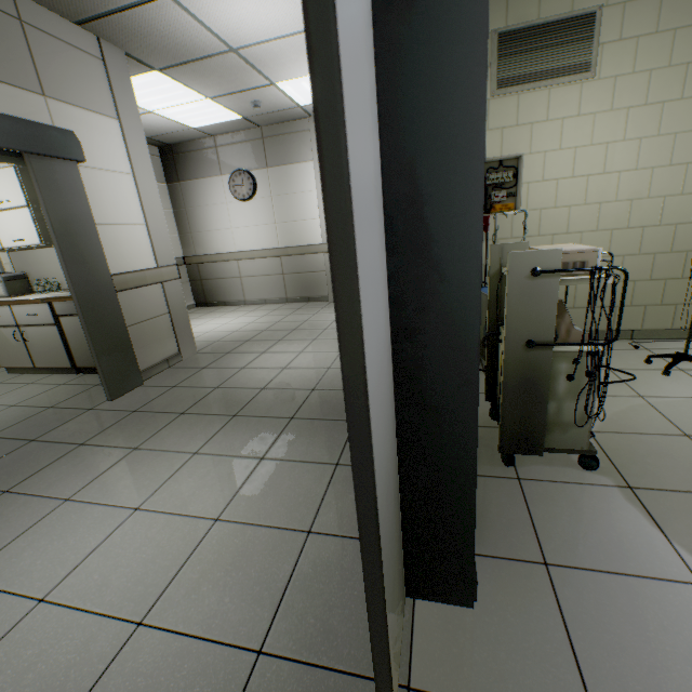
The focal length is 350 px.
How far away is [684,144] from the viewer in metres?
2.97

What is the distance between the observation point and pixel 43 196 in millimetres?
2756

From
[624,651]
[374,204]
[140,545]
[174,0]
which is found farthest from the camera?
[174,0]

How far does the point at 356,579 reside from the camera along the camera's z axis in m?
1.39

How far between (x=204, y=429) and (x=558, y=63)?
167 inches

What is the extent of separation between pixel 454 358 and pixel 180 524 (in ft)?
5.38

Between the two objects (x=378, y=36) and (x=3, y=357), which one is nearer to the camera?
(x=378, y=36)

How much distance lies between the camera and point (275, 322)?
5773 mm

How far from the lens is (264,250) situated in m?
7.08

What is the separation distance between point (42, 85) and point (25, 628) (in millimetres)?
3760

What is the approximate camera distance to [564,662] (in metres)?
1.07

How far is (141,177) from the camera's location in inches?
147

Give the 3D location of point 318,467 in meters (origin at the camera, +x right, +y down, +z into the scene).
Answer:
(-0.17, 0.73, 2.08)

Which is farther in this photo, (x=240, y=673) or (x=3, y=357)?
(x=3, y=357)

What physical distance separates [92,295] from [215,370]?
4.36ft

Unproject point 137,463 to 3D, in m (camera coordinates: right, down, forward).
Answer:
(-1.38, 0.78, 2.30)

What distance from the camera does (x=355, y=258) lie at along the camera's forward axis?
59cm

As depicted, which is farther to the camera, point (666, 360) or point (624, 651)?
point (666, 360)

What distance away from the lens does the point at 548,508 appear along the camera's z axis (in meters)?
1.63

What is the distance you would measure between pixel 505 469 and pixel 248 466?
1509 mm

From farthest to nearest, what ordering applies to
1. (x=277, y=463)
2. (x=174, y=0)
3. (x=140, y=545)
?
(x=174, y=0) > (x=277, y=463) > (x=140, y=545)

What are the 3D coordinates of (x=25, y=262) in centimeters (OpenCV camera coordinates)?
(-416, -109, 449)

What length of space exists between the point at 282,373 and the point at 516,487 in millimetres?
2401
